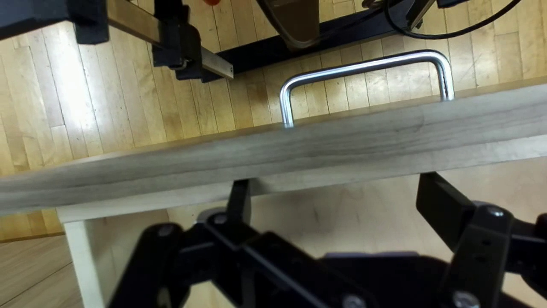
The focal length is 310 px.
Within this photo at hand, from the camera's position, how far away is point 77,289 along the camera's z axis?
575mm

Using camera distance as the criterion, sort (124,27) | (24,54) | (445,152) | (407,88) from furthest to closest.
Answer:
(24,54), (407,88), (124,27), (445,152)

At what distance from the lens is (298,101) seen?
0.939m

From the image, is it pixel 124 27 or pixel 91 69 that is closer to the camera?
pixel 124 27

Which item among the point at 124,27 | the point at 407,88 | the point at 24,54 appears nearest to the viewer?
the point at 124,27

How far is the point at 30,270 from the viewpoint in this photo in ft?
2.390

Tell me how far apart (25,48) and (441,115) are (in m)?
1.299

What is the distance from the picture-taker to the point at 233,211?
122 millimetres

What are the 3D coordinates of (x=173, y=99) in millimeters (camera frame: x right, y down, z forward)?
(-320, -170, 984)

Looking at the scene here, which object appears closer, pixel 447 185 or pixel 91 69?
pixel 447 185

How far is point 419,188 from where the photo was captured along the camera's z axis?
0.162 metres

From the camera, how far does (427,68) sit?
0.879 meters

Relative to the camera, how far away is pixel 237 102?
960 millimetres

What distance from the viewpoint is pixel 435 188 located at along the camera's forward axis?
0.474ft

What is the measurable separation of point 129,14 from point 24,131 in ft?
3.905

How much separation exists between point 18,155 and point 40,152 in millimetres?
89

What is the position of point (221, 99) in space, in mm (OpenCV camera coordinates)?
(-167, -166, 965)

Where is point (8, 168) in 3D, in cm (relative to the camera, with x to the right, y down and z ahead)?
(-93.6, 5.2, 110.0)

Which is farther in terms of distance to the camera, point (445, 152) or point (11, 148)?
point (11, 148)

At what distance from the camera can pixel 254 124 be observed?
3.166ft

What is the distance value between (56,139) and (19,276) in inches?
19.88

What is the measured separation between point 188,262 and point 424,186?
11.6 cm

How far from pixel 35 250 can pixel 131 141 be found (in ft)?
1.318
